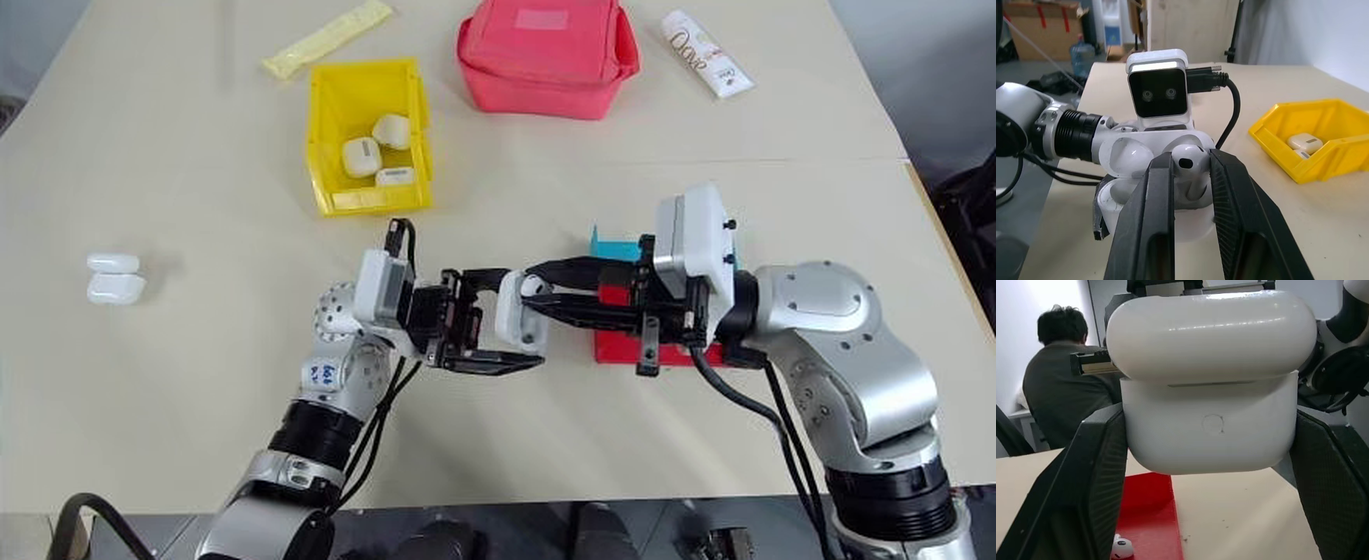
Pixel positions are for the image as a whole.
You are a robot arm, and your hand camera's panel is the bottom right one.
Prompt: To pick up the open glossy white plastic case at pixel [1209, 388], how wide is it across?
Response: Around 2.0 in, I'd say.

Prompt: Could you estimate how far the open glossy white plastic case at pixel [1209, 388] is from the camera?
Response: It's about 3.3 in away.

